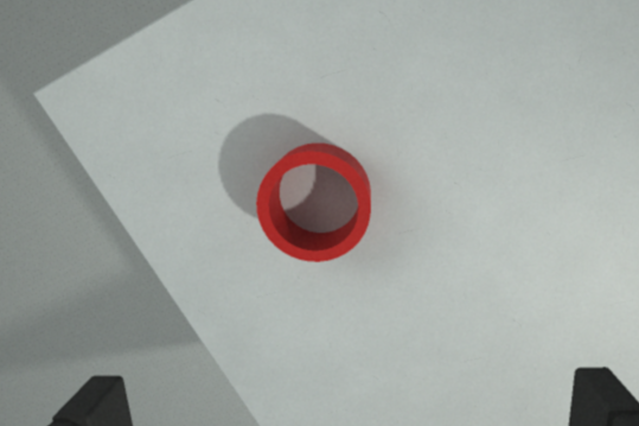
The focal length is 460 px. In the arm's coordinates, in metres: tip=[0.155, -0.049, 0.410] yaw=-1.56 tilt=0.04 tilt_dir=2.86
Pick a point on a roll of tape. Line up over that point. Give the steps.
Roll of tape: at (298, 235)
Where the gripper would land: (365, 155)
Error right in the image ≈ -0.064 m
Error up in the image ≈ -0.068 m
Image right, in the arm's axes = (cos(yaw), sin(yaw)) = (cos(-1.56), sin(-1.56)) = (0.011, -1.000)
Image up, in the arm's axes = (-sin(yaw), cos(yaw)) = (1.000, 0.011)
Move = error right × image right + error up × image up = -0.064 × (0.011, -1.000) + (-0.068) × (1.000, 0.011) = (-0.069, 0.063) m
New position = tip + move = (0.155, -0.049) + (-0.069, 0.063) = (0.086, 0.014) m
Length of the move = √((-0.069)² + 0.063²) = 0.093 m
Lined up before moving (within 0.02 m)? 0.093 ≥ 0.02, so no
